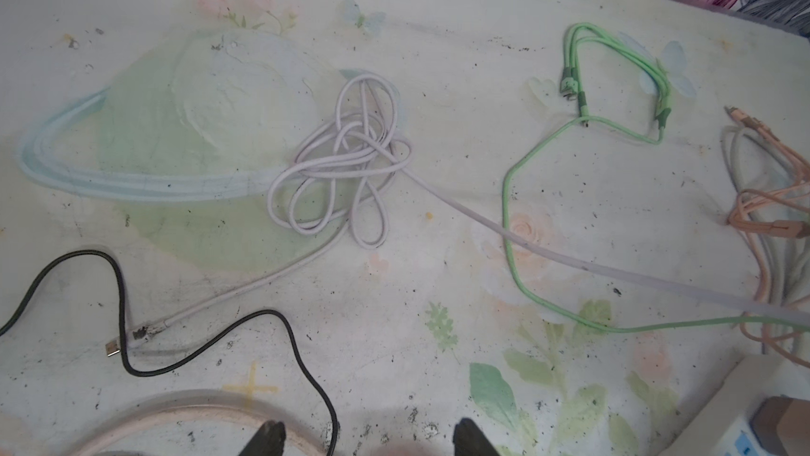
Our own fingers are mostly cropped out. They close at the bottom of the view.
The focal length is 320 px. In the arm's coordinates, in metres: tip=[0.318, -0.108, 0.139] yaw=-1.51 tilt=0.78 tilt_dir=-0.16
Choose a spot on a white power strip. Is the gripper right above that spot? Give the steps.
White power strip: at (717, 441)
Spot straight below the gripper: (325, 398)
Error right in the picture: about 0.295 m
Error up in the picture: about -0.034 m
Picture right, in the arm's axes = (cos(yaw), sin(yaw)) = (cos(-1.51), sin(-1.51)) = (0.061, -0.998)
Picture up, in the arm's axes = (-sin(yaw), cos(yaw)) = (0.998, 0.061)
Move = error right * picture right + error up * picture up = 0.295 * (0.061, -0.998) + (-0.034) * (0.998, 0.061) = (-0.016, -0.296) m
Target = tip + move = (0.318, -0.108) + (-0.016, -0.296) = (0.302, -0.404) m
Length of the move = sqrt((-0.016)^2 + (-0.296)^2) = 0.296 m
Lined up (within 0.02 m)? 0.296 >= 0.02, so no
